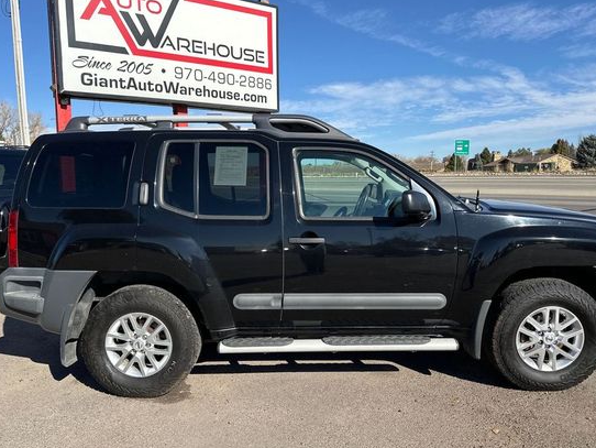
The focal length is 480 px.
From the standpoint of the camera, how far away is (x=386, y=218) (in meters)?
3.52

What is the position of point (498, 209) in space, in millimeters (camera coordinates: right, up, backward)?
(1537, 109, -3626)

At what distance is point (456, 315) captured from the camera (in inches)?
140

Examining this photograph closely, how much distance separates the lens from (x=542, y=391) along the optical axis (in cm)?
354

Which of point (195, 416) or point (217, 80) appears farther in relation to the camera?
point (217, 80)

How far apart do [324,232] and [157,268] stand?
124 centimetres

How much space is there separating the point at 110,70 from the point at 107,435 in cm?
639

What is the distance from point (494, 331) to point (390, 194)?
1.29 m

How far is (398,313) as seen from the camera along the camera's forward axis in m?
3.55

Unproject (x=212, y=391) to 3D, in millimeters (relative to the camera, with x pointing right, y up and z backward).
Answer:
(-649, -1274, -3615)

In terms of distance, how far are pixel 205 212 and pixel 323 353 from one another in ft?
5.65

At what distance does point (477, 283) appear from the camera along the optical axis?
11.4ft

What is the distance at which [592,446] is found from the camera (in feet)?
9.28

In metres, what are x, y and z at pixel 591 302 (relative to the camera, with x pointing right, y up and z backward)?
(2.17, -0.58, -3.48)

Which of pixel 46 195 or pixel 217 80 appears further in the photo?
pixel 217 80

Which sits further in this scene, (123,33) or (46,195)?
(123,33)

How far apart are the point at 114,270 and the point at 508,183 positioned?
127 feet

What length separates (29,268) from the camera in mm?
3607

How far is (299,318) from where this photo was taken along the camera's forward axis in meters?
3.56

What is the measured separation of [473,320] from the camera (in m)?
3.55

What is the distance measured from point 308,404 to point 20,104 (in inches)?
763
